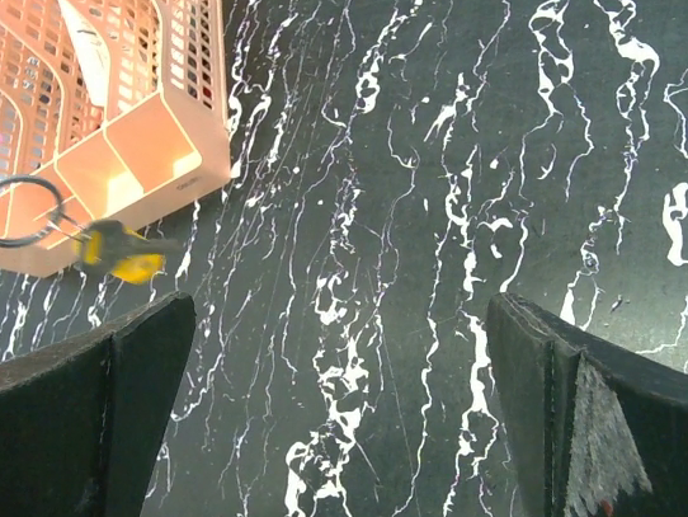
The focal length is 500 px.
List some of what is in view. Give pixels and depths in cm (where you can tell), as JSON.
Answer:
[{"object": "black marbled table", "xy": [467, 126], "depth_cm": 38.5}, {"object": "dark ring", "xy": [17, 210]}, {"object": "orange mesh organizer", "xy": [189, 50]}]

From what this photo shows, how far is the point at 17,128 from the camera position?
2.200 feet

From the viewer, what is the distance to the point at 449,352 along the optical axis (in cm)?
34.4

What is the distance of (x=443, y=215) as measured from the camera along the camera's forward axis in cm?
37.5

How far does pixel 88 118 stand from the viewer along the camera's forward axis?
1.911ft

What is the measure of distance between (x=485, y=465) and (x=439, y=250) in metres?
0.148

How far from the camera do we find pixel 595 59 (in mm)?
344

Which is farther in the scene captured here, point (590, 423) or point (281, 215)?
point (281, 215)

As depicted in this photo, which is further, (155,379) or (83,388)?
(155,379)

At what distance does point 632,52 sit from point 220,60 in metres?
0.428

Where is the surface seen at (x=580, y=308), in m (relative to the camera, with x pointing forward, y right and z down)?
(0.306, 0.148, 0.031)

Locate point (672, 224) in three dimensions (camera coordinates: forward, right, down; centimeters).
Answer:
(29.1, 19.9, -2.1)

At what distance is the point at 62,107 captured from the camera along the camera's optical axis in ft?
1.835

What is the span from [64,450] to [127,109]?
469mm

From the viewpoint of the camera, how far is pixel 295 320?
1.385ft

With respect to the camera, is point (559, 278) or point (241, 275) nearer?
point (559, 278)

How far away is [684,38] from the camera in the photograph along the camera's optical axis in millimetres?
315

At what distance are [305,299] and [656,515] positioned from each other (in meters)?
0.362
